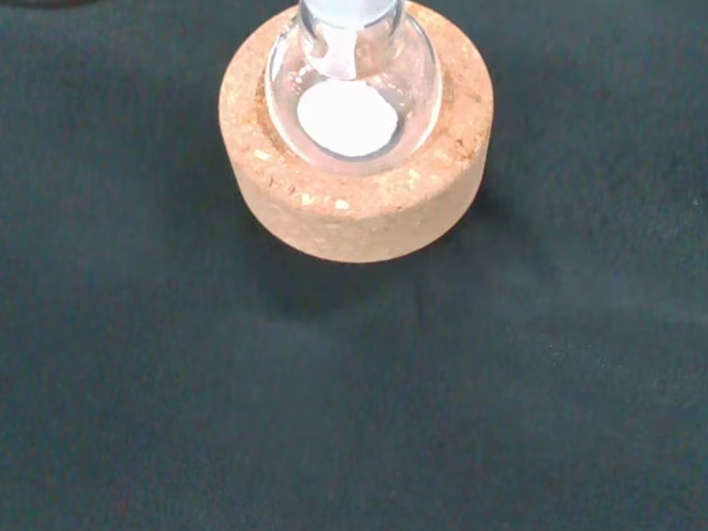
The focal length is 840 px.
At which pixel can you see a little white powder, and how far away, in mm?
[348,117], 229 mm

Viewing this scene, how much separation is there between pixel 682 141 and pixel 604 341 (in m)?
0.08

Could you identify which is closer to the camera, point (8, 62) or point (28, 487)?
point (28, 487)

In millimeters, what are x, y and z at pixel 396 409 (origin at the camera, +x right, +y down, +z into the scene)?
(12, 39, 230)

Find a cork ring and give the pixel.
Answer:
[355,189]

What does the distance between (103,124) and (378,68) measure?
0.10 m

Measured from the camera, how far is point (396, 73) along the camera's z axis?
8.80 inches

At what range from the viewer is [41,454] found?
0.745ft

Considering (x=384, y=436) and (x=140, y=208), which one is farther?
(x=140, y=208)

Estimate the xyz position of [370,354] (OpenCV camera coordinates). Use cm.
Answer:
(0.5, 2.5, 23.7)

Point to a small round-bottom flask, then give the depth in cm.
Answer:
(354,79), 22.1 cm

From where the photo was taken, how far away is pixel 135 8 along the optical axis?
29.7 cm

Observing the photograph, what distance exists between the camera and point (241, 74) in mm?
245

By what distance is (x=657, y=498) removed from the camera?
8.59 inches

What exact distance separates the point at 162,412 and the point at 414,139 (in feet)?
0.34

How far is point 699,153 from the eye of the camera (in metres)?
0.27

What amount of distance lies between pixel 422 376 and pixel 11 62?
17.5cm

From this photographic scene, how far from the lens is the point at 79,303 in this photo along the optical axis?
246 mm

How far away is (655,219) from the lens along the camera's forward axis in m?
0.26

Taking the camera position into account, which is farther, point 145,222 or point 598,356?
point 145,222
